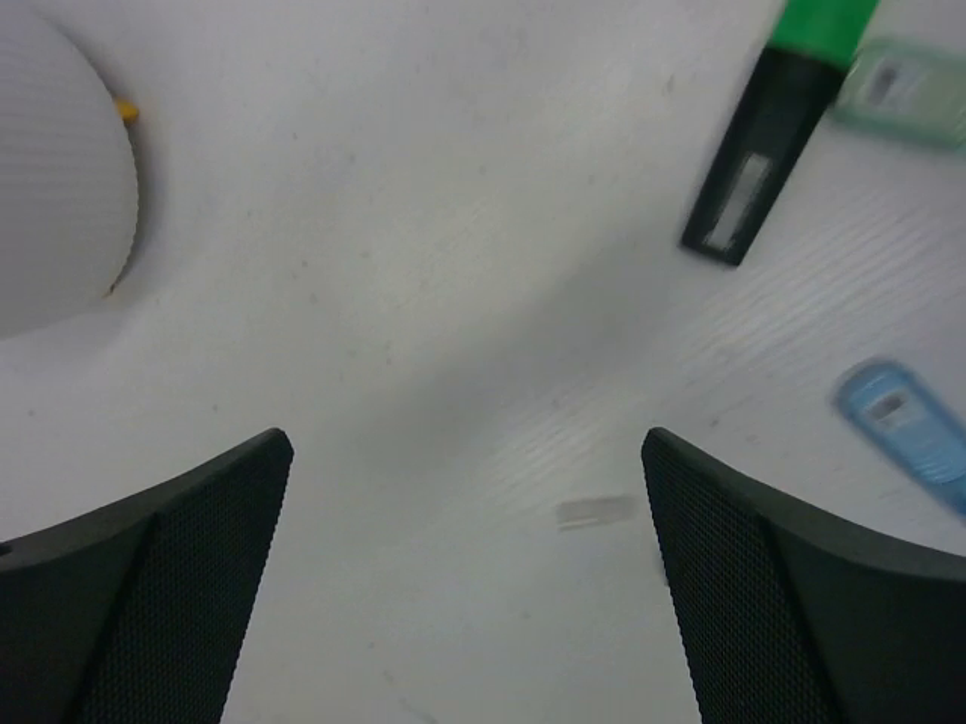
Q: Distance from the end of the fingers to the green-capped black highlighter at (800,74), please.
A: around 16.8 centimetres
